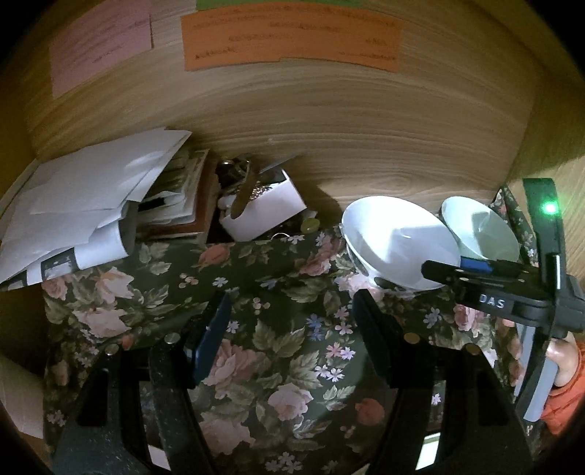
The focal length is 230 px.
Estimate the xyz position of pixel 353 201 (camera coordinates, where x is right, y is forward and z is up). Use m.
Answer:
(0.083, 0.294, 0.046)

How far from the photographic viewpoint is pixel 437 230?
0.791ft

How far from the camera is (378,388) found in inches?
6.07

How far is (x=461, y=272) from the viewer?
0.15m

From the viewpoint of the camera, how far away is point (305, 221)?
0.23 meters

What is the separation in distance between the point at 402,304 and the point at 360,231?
10.2cm

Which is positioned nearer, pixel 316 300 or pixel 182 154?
pixel 182 154

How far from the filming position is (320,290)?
22.7 centimetres

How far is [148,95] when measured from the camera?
15.3 cm

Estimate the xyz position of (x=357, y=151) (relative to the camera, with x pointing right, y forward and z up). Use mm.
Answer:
(76, 241, 98)

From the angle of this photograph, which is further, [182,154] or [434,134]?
[434,134]

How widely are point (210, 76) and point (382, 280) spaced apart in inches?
9.72

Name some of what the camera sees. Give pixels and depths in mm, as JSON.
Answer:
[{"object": "floral cloth", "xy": [285, 365], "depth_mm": 173}]

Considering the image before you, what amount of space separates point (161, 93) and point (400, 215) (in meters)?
0.31

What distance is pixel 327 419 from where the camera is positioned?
138 millimetres

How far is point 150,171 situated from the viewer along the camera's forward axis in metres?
0.12

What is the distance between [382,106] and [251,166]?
15.7 centimetres
